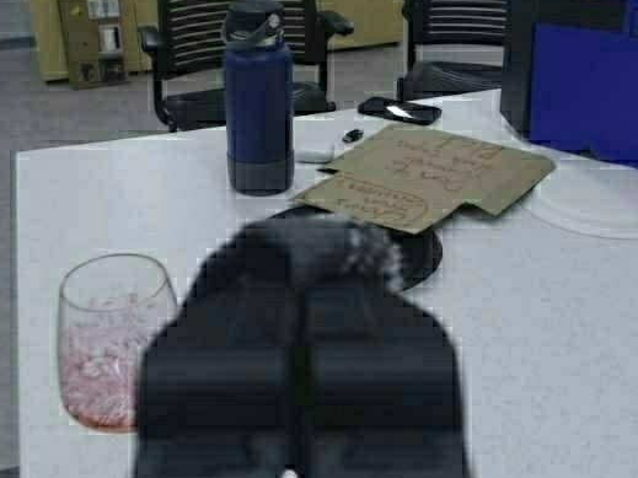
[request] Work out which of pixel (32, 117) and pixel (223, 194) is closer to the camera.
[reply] pixel (223, 194)
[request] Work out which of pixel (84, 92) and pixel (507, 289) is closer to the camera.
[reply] pixel (507, 289)
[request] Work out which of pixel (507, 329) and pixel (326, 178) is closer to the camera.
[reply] pixel (507, 329)
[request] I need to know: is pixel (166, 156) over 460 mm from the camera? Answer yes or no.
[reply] yes
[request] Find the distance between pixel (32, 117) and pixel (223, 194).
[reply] ~2961 mm
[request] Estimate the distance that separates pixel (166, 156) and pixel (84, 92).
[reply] ~3056 mm
